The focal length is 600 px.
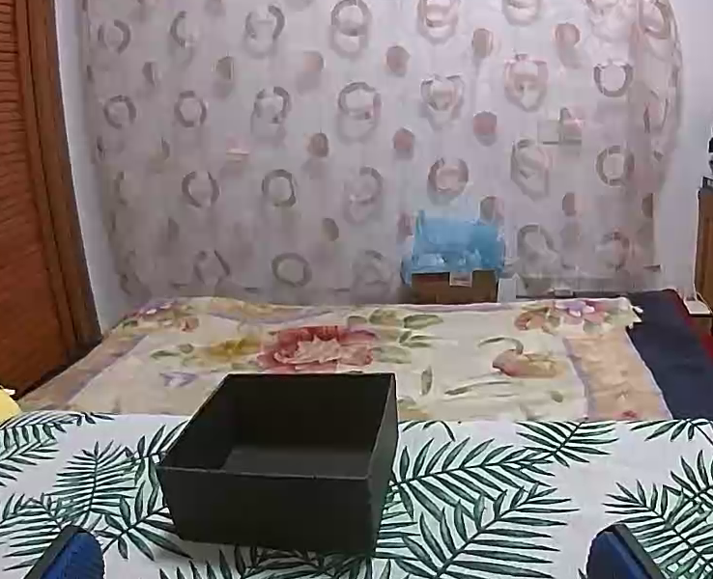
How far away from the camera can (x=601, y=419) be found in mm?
951

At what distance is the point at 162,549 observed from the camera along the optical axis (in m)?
0.331

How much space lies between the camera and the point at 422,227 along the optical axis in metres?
2.222

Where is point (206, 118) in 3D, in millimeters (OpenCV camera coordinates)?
(-570, -671, 2184)

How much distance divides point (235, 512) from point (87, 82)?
7.706 ft

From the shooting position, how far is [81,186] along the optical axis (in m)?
2.246

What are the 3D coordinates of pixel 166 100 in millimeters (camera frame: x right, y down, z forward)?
(-732, -756, 2177)

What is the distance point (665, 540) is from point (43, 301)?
1416mm

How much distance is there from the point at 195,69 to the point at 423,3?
0.885 metres

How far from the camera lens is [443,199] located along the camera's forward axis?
7.220 ft

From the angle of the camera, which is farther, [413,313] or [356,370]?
[413,313]

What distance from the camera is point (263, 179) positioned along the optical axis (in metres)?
2.231

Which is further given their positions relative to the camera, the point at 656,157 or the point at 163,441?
the point at 656,157

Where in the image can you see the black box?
(288, 459)

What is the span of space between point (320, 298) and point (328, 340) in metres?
0.955

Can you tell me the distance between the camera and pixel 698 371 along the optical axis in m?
1.067

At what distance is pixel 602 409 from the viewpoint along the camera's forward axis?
98.4 cm

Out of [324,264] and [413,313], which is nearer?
[413,313]
